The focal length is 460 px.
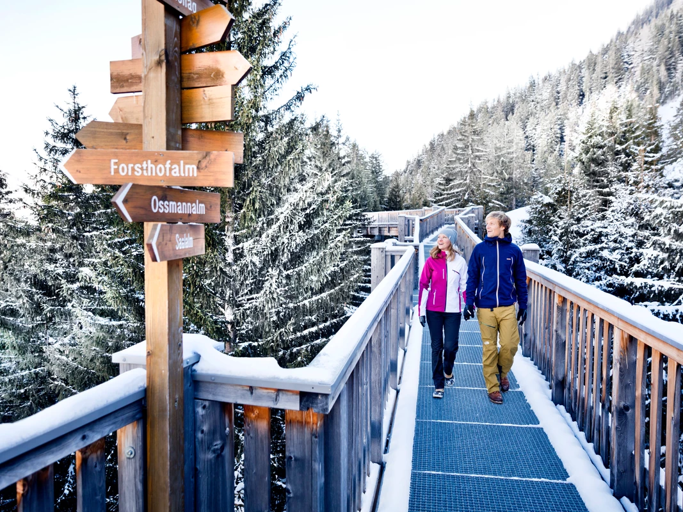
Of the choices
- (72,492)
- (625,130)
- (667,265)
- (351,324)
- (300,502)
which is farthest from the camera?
(625,130)

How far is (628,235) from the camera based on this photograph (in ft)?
61.6

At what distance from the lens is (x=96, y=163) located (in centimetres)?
188

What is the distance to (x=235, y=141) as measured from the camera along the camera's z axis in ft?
7.08

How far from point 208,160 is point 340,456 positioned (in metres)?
1.32

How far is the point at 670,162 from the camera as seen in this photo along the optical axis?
18.6 meters

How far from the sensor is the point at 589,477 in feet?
10.5

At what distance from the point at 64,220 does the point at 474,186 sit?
39.5 meters

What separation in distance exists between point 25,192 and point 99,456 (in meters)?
16.5

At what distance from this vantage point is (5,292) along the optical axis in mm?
15654

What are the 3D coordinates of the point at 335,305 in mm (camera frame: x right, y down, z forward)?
(-234, 1794, 16748)

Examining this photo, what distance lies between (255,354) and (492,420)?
954 centimetres

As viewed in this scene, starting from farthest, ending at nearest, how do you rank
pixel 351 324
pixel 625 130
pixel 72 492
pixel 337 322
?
pixel 625 130, pixel 337 322, pixel 72 492, pixel 351 324

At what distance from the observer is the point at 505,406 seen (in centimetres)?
450

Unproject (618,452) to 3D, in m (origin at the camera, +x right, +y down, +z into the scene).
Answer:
(1.73, 1.23, 2.92)

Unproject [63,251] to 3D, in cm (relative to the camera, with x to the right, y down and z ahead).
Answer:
(-888, -15, 1474)

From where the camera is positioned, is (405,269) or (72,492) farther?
(72,492)

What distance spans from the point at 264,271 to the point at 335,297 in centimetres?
454

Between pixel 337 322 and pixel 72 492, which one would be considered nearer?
pixel 72 492

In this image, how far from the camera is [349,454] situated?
90.4 inches

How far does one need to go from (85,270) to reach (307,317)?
622 cm

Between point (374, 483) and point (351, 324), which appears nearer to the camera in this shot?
point (351, 324)

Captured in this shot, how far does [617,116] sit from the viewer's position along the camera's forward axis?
25002mm
